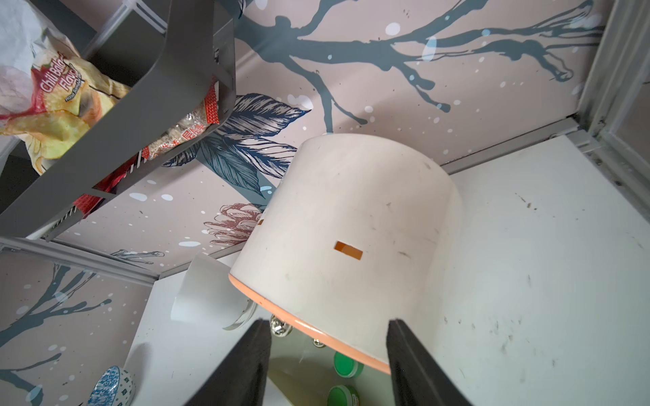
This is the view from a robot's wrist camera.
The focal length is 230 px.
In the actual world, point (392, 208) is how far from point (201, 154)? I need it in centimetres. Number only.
41.0
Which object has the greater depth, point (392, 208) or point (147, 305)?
point (147, 305)
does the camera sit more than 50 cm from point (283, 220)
no
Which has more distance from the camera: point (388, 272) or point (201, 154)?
point (201, 154)
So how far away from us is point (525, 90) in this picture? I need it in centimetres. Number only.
37.4
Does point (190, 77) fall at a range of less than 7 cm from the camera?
no
